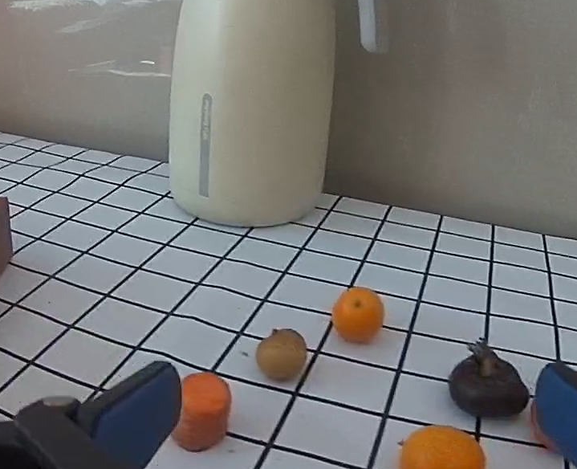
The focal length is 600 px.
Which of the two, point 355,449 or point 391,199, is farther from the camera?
point 391,199

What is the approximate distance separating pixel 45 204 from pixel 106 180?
72 mm

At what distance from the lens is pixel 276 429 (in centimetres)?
28.1

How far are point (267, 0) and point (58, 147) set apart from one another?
1.090ft

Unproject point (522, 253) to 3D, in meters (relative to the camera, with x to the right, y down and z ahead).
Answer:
(0.194, 0.016, 0.471)

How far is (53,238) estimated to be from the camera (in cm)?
44.4

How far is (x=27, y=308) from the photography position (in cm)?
35.5

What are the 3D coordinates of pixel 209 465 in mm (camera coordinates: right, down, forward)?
(-38, 104, 257)

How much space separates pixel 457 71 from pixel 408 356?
288 millimetres

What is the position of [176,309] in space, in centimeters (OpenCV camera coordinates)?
(-7.1, 4.7, 37.1)

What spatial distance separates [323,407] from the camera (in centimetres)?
29.8

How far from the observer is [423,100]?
530mm

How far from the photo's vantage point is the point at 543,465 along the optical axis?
10.16 inches

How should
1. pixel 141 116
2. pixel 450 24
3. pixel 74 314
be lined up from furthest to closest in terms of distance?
1. pixel 141 116
2. pixel 450 24
3. pixel 74 314

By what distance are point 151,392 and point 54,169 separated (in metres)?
0.513

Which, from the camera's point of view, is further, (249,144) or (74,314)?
(249,144)

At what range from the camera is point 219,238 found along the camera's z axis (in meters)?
0.464

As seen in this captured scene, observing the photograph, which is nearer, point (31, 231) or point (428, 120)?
point (31, 231)

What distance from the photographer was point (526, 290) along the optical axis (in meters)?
0.415

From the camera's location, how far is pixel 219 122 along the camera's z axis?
0.444 meters

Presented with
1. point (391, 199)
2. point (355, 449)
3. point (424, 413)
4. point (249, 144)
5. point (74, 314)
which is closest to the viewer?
point (355, 449)

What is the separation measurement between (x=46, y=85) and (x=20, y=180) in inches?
7.10

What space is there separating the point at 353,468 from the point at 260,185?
0.257 metres
